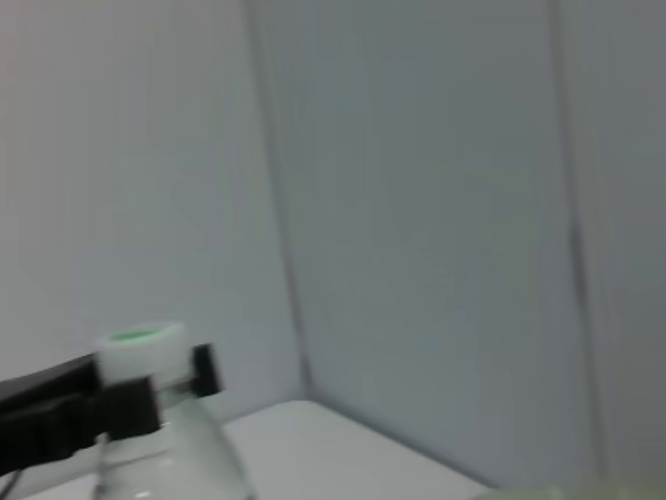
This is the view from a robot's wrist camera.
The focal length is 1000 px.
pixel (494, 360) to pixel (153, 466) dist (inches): 13.5
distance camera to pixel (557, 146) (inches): 22.7
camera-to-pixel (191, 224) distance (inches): 34.7
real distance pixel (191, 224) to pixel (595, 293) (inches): 16.2
